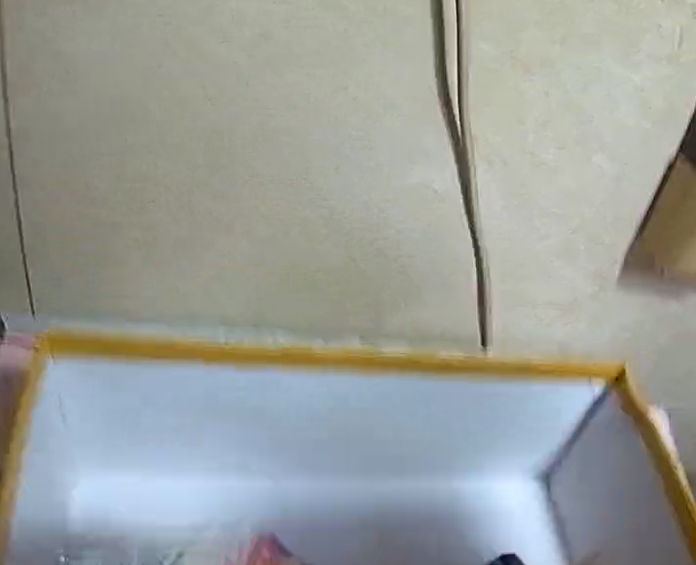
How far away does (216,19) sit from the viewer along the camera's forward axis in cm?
31.8

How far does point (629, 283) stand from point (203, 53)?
388mm

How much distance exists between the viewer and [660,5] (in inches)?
13.32

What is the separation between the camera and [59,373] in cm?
26.0

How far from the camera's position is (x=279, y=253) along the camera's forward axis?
1.400ft

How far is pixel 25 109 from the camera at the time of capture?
0.33 meters

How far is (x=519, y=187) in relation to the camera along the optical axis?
0.42m

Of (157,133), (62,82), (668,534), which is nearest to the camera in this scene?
(668,534)

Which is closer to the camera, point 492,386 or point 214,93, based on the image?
point 492,386

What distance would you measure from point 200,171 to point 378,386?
0.602ft

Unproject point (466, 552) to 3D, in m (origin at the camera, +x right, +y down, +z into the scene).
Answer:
(0.079, 0.162, 0.337)

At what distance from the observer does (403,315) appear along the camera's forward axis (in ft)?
1.57

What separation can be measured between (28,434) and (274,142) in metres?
0.23

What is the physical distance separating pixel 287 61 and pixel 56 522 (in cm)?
29.1

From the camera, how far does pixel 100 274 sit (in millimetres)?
411

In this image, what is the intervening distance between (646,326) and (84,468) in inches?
19.68

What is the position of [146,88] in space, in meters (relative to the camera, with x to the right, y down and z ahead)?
(-0.115, -0.122, 0.335)

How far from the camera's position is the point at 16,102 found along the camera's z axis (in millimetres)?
320

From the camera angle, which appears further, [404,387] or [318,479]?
[318,479]

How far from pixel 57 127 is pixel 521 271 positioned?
1.158ft

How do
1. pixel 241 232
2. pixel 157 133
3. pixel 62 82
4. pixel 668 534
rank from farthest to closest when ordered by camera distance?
pixel 241 232
pixel 157 133
pixel 62 82
pixel 668 534

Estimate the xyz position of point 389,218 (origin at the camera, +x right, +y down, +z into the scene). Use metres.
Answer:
(0.030, -0.046, 0.421)

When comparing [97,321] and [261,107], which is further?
[97,321]
